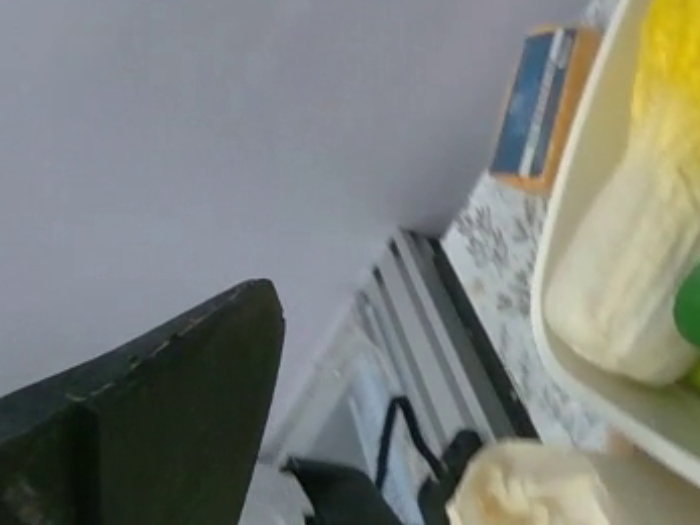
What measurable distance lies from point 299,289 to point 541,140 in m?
0.302

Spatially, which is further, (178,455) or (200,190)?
(200,190)

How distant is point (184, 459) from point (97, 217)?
1.951 ft

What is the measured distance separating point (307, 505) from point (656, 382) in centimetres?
18.0

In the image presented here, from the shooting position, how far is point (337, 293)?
78.3 centimetres

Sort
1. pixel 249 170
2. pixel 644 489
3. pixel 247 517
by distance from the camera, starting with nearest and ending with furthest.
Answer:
pixel 644 489 → pixel 247 517 → pixel 249 170

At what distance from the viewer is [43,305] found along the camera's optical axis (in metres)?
0.724

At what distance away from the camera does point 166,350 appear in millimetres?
115

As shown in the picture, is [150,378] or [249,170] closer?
[150,378]

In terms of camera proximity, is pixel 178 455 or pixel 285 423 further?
pixel 285 423

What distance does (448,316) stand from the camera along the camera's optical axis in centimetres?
65.7

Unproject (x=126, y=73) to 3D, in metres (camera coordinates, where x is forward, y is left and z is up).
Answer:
(0.622, 0.147, 0.129)

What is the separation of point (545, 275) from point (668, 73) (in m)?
0.118

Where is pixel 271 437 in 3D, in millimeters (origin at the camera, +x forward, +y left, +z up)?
(835, 66, -156)

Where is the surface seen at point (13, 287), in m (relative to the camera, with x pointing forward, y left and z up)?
(0.708, 0.242, -0.016)

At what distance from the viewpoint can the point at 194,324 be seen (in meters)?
0.125

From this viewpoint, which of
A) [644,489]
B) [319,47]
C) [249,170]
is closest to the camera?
[644,489]

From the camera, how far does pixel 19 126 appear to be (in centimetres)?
63.0

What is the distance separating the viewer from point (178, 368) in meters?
0.115

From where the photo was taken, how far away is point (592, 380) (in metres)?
0.393

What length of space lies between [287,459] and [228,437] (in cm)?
35.8

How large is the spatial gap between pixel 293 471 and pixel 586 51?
30.3 centimetres

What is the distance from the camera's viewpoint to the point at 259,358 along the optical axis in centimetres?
14.5
